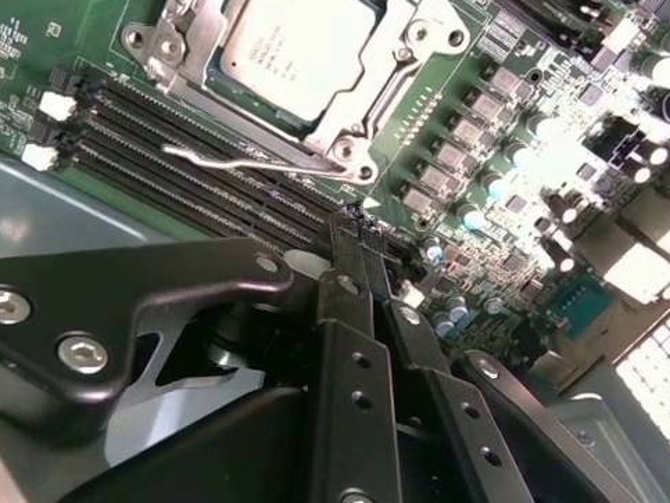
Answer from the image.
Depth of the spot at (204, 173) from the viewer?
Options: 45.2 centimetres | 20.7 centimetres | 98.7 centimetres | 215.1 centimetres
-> 20.7 centimetres
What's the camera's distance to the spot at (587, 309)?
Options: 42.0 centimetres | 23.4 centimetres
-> 23.4 centimetres
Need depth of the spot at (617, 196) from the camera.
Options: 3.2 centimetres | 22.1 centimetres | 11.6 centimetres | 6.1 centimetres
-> 22.1 centimetres
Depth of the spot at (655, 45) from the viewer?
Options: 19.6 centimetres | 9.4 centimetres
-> 19.6 centimetres
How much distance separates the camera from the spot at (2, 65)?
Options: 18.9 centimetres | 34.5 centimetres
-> 18.9 centimetres
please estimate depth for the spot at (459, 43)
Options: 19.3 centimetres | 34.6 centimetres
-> 19.3 centimetres
